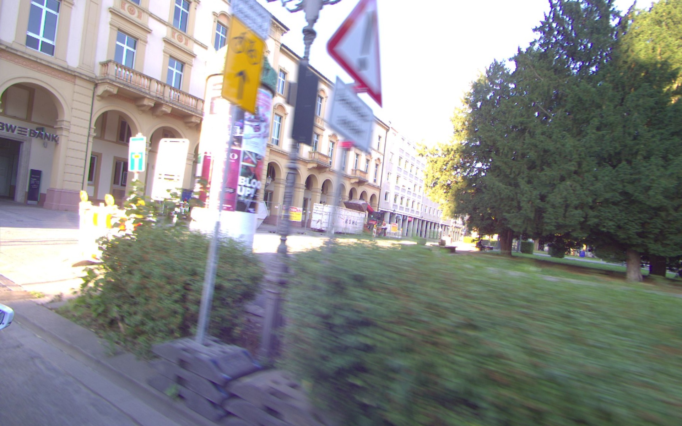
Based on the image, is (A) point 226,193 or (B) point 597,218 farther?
(B) point 597,218

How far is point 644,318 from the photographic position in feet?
6.52

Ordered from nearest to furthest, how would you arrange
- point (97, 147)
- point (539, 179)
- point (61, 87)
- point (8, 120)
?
point (539, 179) < point (61, 87) < point (8, 120) < point (97, 147)

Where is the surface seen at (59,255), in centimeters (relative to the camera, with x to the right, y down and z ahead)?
(-582, 65, 719)

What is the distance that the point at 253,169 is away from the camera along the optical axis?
7270 millimetres

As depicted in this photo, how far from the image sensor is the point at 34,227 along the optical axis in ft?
36.8

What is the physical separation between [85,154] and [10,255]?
1511cm

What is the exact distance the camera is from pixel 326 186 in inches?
1874

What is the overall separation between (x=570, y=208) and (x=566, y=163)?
1834 millimetres

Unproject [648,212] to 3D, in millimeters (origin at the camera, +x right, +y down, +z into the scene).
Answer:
(11571, -368, 13271)

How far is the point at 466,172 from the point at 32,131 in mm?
26619

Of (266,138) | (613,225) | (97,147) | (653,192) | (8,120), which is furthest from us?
(97,147)

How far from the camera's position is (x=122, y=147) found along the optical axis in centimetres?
2466

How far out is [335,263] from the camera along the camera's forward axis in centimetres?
1048

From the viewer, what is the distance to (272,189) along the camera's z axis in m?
38.4

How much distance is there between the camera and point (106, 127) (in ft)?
77.5

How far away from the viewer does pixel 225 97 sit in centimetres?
253

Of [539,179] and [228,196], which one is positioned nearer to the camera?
[228,196]

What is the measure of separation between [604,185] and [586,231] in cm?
223

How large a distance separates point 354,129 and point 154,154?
28697 millimetres

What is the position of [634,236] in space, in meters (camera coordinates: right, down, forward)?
(11.53, 0.53, 13.86)

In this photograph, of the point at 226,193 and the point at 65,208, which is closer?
the point at 226,193

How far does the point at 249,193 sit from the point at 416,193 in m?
61.8
